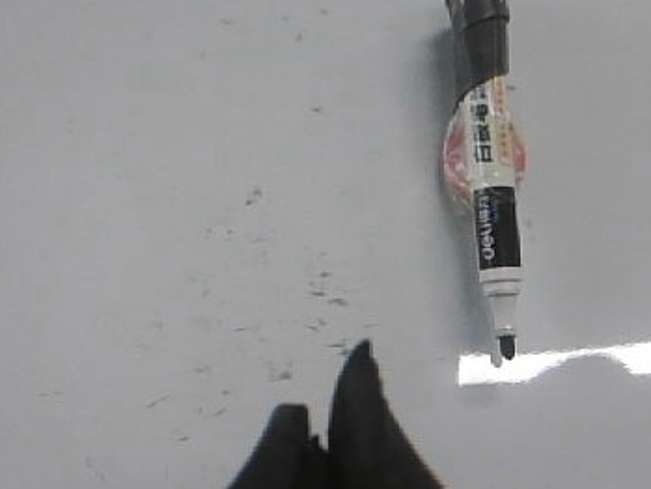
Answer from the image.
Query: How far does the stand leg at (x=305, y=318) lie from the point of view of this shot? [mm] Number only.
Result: No stand leg visible
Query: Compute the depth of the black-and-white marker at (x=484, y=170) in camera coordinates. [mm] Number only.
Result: 311
